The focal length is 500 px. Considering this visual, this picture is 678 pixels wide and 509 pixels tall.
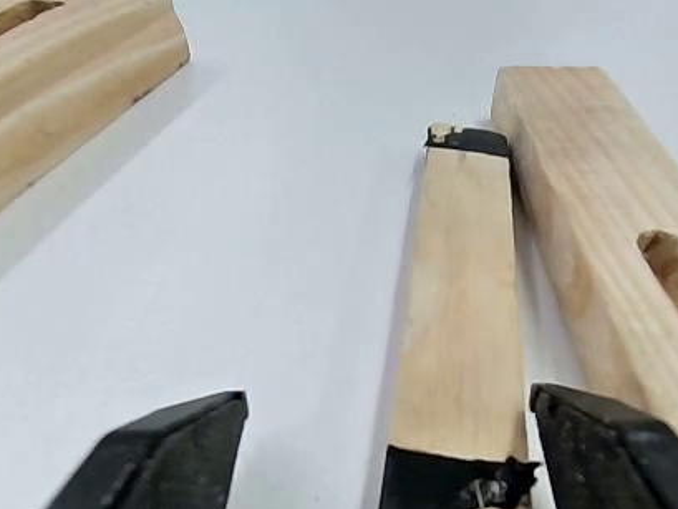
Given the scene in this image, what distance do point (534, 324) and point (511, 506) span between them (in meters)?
0.06

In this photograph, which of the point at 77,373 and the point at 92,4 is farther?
the point at 92,4

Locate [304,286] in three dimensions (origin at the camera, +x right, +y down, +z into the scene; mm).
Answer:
(-10, 9, 143)

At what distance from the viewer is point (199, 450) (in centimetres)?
7.7

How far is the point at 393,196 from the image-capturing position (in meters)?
0.18

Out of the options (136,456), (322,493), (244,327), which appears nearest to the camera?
(136,456)

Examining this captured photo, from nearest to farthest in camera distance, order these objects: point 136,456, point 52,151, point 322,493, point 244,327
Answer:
1. point 136,456
2. point 322,493
3. point 244,327
4. point 52,151

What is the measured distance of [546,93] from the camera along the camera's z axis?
0.19m

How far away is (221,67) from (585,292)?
0.20 m

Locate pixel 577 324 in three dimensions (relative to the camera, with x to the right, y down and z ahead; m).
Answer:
(0.061, 0.017, 0.121)

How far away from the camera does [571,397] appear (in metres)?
0.08

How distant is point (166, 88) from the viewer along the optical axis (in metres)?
0.24

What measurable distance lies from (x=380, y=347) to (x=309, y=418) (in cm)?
2.7

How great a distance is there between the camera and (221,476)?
0.263 ft

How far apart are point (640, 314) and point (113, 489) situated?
0.347 ft

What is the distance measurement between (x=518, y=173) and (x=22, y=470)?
164mm

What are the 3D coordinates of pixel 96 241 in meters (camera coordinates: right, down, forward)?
(-0.069, -0.003, 0.160)

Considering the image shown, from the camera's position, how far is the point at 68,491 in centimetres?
6.2

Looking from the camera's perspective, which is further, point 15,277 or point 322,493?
point 15,277

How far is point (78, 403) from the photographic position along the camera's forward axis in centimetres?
11.8

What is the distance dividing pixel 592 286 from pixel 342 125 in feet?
0.42

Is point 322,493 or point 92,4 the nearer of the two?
point 322,493

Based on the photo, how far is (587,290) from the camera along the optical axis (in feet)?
0.39
